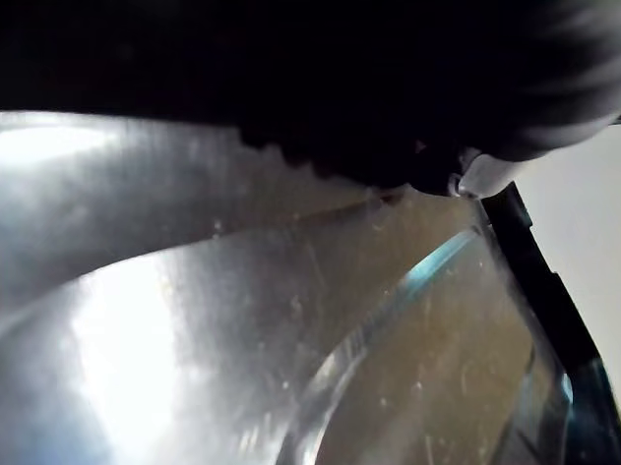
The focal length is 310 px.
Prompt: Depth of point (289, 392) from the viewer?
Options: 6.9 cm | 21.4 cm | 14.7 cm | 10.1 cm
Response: 6.9 cm

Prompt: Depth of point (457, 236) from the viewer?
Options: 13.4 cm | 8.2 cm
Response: 13.4 cm

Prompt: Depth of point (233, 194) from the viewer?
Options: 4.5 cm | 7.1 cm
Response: 7.1 cm

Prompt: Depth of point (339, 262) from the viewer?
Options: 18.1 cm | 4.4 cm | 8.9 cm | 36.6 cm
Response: 8.9 cm

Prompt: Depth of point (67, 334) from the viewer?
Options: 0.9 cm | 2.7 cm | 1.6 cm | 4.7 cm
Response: 4.7 cm

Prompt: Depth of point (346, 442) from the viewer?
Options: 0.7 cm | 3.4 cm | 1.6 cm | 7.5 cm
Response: 7.5 cm

